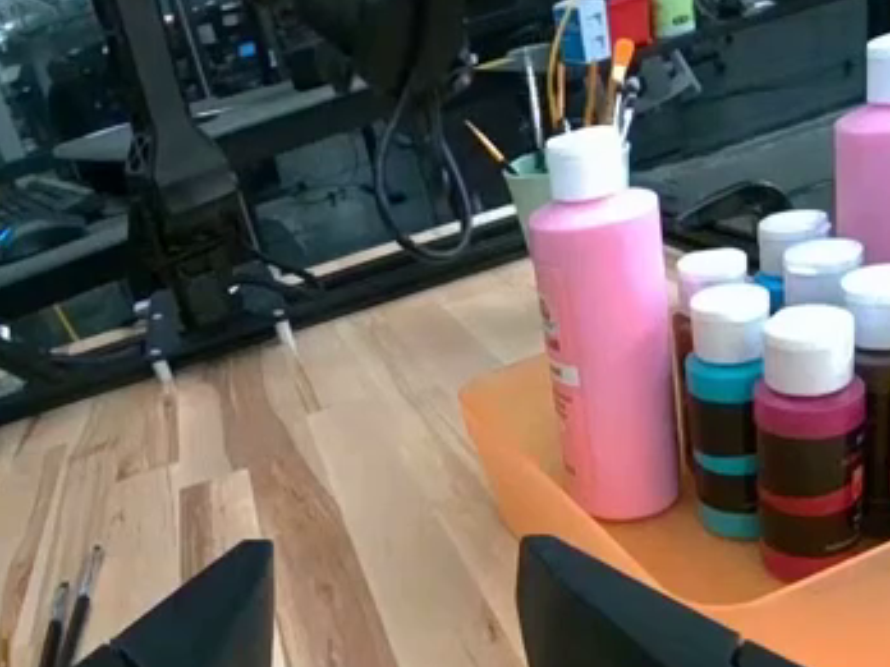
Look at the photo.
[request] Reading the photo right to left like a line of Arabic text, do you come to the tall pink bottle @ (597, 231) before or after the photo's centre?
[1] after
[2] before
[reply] [2]
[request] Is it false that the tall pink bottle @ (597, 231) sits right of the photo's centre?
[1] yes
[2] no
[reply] [2]
